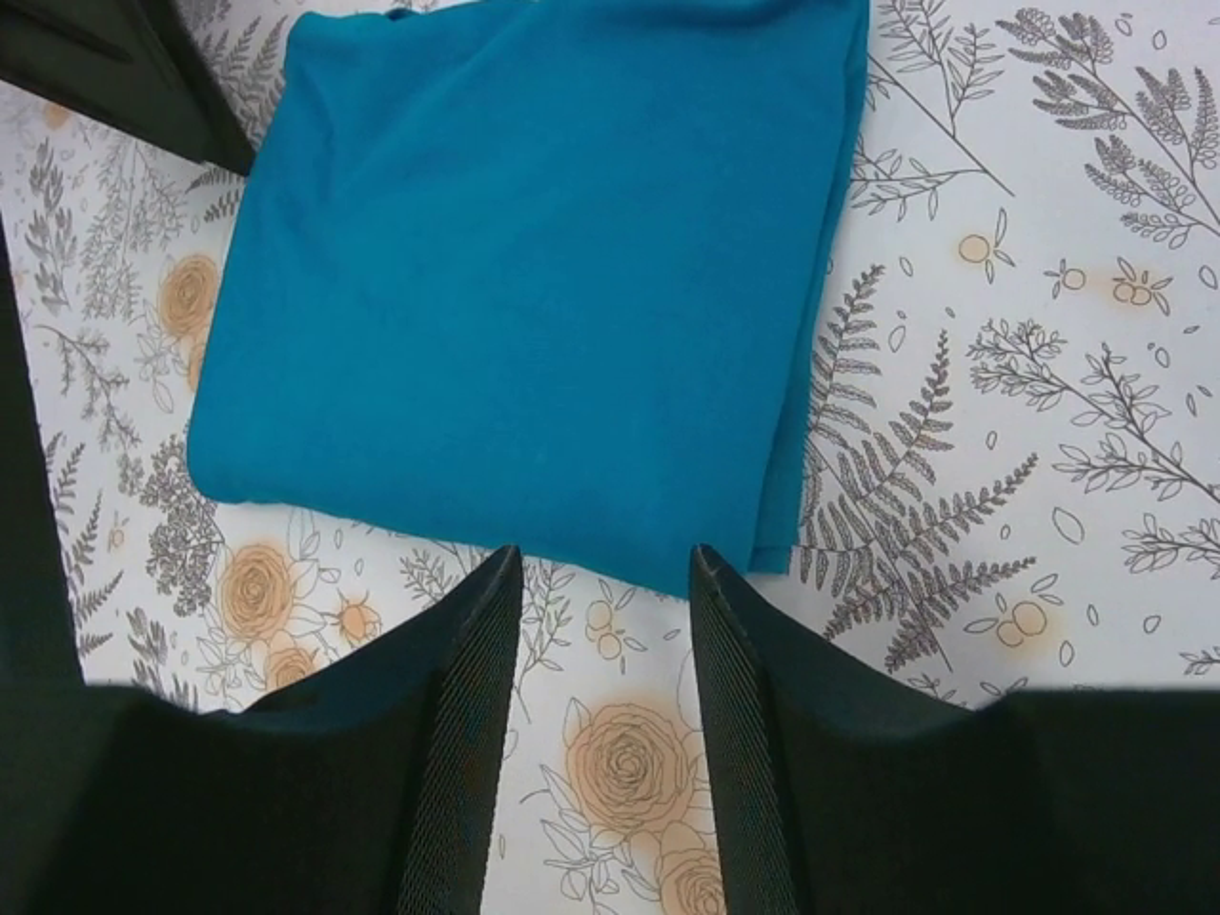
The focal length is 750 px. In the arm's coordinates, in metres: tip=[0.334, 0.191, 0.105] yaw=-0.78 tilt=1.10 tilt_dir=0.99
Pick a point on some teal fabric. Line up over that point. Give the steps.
Teal fabric: pixel (527, 265)
Spot straight below the gripper: (715, 580)
Gap right in the picture ≈ -0.050 m
Gap up in the picture ≈ 0.099 m
Picture right, in the arm's axes = (cos(yaw), sin(yaw)) = (cos(-0.78), sin(-0.78)) = (0.711, -0.703)
Picture up, in the arm's axes = (-sin(yaw), cos(yaw)) = (0.703, 0.711)
Move = gap right · picture right + gap up · picture up = -0.050 · (0.711, -0.703) + 0.099 · (0.703, 0.711) = (0.034, 0.106) m
Goal = tip + move = (0.334, 0.191) + (0.034, 0.106) = (0.368, 0.297) m
Length of the move = √(0.034² + 0.106²) = 0.111 m
Already lined up (within 0.02 m)? 0.111 ≥ 0.02, so no
